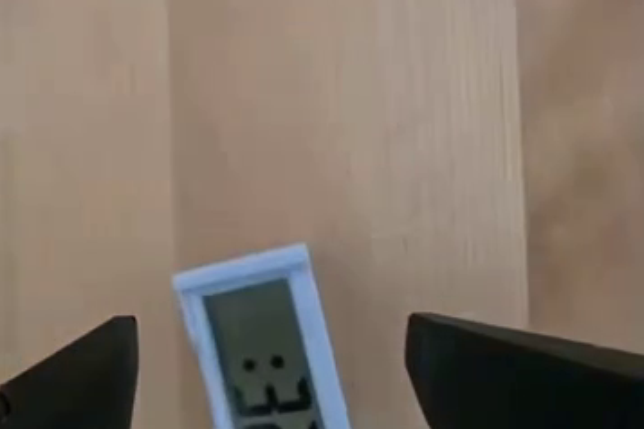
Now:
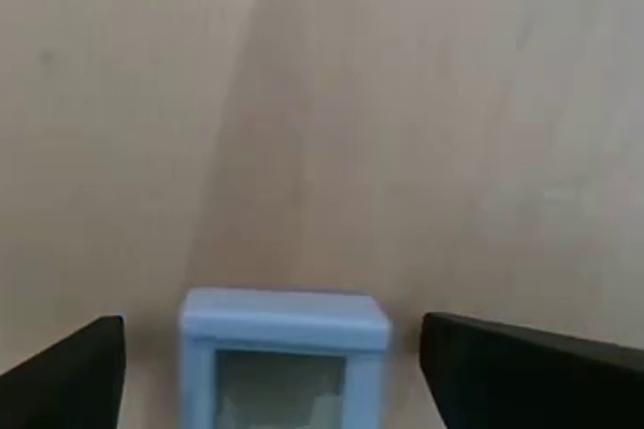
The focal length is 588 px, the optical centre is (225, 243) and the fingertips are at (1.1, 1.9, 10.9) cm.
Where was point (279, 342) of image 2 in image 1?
[240, 279]
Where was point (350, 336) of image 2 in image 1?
[282, 261]
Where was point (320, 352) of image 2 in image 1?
[268, 278]
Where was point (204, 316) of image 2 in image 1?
[187, 276]
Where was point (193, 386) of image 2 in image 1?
[196, 328]
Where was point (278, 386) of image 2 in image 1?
[251, 311]
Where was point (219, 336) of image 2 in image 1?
[201, 285]
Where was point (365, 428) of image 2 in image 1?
[318, 325]
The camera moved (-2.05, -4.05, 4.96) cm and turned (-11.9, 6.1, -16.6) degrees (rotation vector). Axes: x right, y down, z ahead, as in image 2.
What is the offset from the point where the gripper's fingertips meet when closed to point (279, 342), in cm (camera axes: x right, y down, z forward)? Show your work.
Same point in image 1: (240, 279)
Lens distortion: small
Corrected for the turn = (240, 279) rotated by (11.9, -6.1, 16.6) degrees = (185, 151)
Shift in y = 151 − 342 = -191 px
Pixels from centre = 151 − 243 = -92 px
Depth = (focal length × move down − pixels from centre × move ahead) ÷ shift = (588 × (-4.05) − (-92) × 4.96) ÷ (-191) = (-2381.4 − (-456.32)) ÷ (-191) = -1925.08 ÷ (-191) = 10.1 cm
Right of the camera = (x − centre x) × depth ÷ focal length = (279 − 225) × 10.1 ÷ 588 = 0.9 cm
Down from the camera = (y − centre y) × depth ÷ focal length = (342 − 243) × 10.1 ÷ 588 = 1.7 cm
Offset = (right, down, depth) − fingertips = (0.9, 1.7, 10.1) − (1.1, 1.9, 10.9) = (-0.2, -0.2, -0.8) cm
Would the fingertips close on that exact spot? yes
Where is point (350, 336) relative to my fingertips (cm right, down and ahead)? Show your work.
Same point in image 1: (282, 261)
Lens distortion: small
Corrected for the turn = (282, 261) rotated by (11.9, -6.1, 16.6) degrees = (230, 146)
Shift in y = 146 − 336 = -190 px
Pixels from centre = 146 − 243 = -97 px
Depth = (focal length × move down − pixels from centre × move ahead) ÷ shift = (588 × (-4.05) − (-97) × 4.96) ÷ (-190) = (-2381.4 − (-481.12)) ÷ (-190) = -1900.28 ÷ (-190) = 10.0 cm
Right of the camera = (x − centre x) × depth ÷ focal length = (350 − 225) × 10.0 ÷ 588 = 2.1 cm
Down from the camera = (y − centre y) × depth ÷ focal length = (336 − 243) × 10.0 ÷ 588 = 1.6 cm
Offset = (right, down, depth) − fingertips = (2.1, 1.6, 10.0) − (1.1, 1.9, 10.9) = (1.0, -0.3, -0.9) cm
Would the fingertips close on that exact spot? yes
